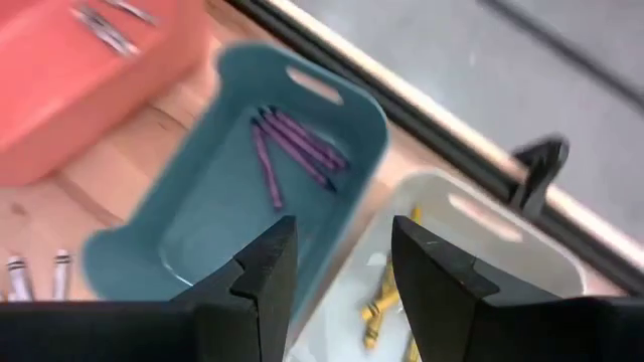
If the robot picked up the teal bin at [201, 241], it would carry it to the pale grey bin at [483, 241] by moving it to the right in the frame.
The vertical direction in the image that takes the gripper away from the pale grey bin at [483, 241] is up.
